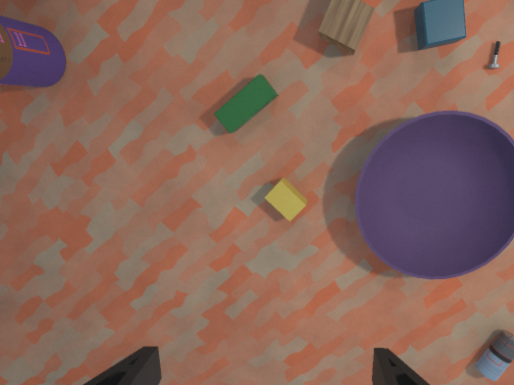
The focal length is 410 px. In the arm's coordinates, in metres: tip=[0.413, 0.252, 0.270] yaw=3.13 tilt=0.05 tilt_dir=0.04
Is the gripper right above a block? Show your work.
Block: at (285, 199)
Going straight down, the gripper lands at: (312, 176)
Offset right in the picture ~ -0.024 m
Offset up in the picture ~ -0.019 m
Picture right, in the arm's axes = (cos(yaw), sin(yaw)) = (cos(3.13), sin(3.13)) = (-1.000, 0.012)
Picture up, in the arm's axes = (-sin(yaw), cos(yaw)) = (-0.012, -1.000)
Move = offset right * picture right + offset up * picture up = -0.024 * (-1.000, 0.012) + (-0.019) * (-0.012, -1.000) = (0.024, 0.019) m
Goal = tip + move = (0.413, 0.252) + (0.024, 0.019) = (0.437, 0.271) m
Distance to move = sqrt(0.024**2 + 0.019**2) = 0.031 m
Lined up (within 0.02 m)? 0.031 >= 0.02, so no
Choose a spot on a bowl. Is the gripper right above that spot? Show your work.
Bowl: at (442, 195)
Going straight down, the gripper lands at: (312, 176)
Offset right in the picture ~ 0.129 m
Offset up in the picture ~ -0.016 m
Picture right, in the arm's axes = (cos(yaw), sin(yaw)) = (cos(3.13), sin(3.13)) = (-1.000, 0.012)
Picture up, in the arm's axes = (-sin(yaw), cos(yaw)) = (-0.012, -1.000)
Move = offset right * picture right + offset up * picture up = 0.129 * (-1.000, 0.012) + (-0.016) * (-0.012, -1.000) = (-0.129, 0.018) m
Goal = tip + move = (0.413, 0.252) + (-0.129, 0.018) = (0.284, 0.270) m
Distance to move = sqrt((-0.129)**2 + 0.018**2) = 0.130 m
Lined up (within 0.02 m)? 0.130 >= 0.02, so no
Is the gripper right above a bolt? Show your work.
Bolt: at (495, 57)
Going straight down, the gripper lands at: (312, 176)
Offset right in the picture ~ 0.160 m
Offset up in the picture ~ 0.110 m
Picture right, in the arm's axes = (cos(yaw), sin(yaw)) = (cos(3.13), sin(3.13)) = (-1.000, 0.012)
Picture up, in the arm's axes = (-sin(yaw), cos(yaw)) = (-0.012, -1.000)
Move = offset right * picture right + offset up * picture up = 0.160 * (-1.000, 0.012) + 0.110 * (-0.012, -1.000) = (-0.161, -0.108) m
Goal = tip + move = (0.413, 0.252) + (-0.161, -0.108) = (0.252, 0.144) m
Distance to move = sqrt((-0.161)**2 + (-0.108)**2) = 0.194 m
Lined up (within 0.02 m)? 0.194 >= 0.02, so no
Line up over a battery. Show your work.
Battery: at (499, 355)
Going straight down, the gripper lands at: (312, 176)
Offset right in the picture ~ 0.202 m
Offset up in the picture ~ -0.181 m
Picture right, in the arm's axes = (cos(yaw), sin(yaw)) = (cos(3.13), sin(3.13)) = (-1.000, 0.012)
Picture up, in the arm's axes = (-sin(yaw), cos(yaw)) = (-0.012, -1.000)
Move = offset right * picture right + offset up * picture up = 0.202 * (-1.000, 0.012) + (-0.181) * (-0.012, -1.000) = (-0.200, 0.183) m
Goal = tip + move = (0.413, 0.252) + (-0.200, 0.183) = (0.213, 0.435) m
Distance to move = sqrt((-0.200)**2 + 0.183**2) = 0.271 m
Lined up to begin with (within 0.02 m)? 0.271 >= 0.02, so no
